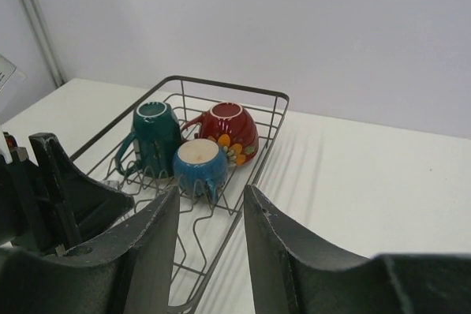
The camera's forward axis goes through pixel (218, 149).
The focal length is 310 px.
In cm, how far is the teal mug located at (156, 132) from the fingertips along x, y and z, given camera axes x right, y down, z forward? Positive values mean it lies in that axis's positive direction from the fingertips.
(-8.7, -4.5, 30.8)
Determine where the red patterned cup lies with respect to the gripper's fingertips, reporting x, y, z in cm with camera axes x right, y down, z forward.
(2.0, -6.0, 35.2)
